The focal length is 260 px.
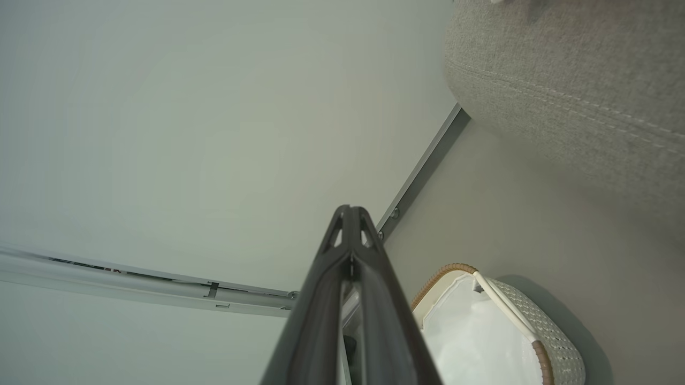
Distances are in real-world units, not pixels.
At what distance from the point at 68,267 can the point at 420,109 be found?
99.5cm

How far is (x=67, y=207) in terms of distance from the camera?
0.617 meters

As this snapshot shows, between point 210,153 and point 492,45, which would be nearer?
point 492,45

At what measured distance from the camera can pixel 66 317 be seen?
56.2 cm

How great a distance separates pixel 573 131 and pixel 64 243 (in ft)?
3.423

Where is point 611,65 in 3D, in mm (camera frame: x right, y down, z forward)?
(151, -71, 139)

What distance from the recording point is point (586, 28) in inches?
5.95

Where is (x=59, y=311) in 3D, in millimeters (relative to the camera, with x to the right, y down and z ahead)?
(-648, 276, 563)

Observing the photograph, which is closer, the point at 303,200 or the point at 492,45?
the point at 492,45

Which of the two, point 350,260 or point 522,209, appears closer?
point 350,260

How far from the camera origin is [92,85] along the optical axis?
1.606ft

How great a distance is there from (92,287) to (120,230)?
0.524 feet

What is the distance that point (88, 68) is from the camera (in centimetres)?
47.2

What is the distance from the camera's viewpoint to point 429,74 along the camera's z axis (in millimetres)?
598

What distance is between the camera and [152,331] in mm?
614

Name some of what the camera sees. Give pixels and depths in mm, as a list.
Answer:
- basket [556, 337]: 327 mm
- seat [578, 90]: 160 mm

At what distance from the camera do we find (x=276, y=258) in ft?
2.719

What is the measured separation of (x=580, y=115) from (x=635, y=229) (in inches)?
12.84
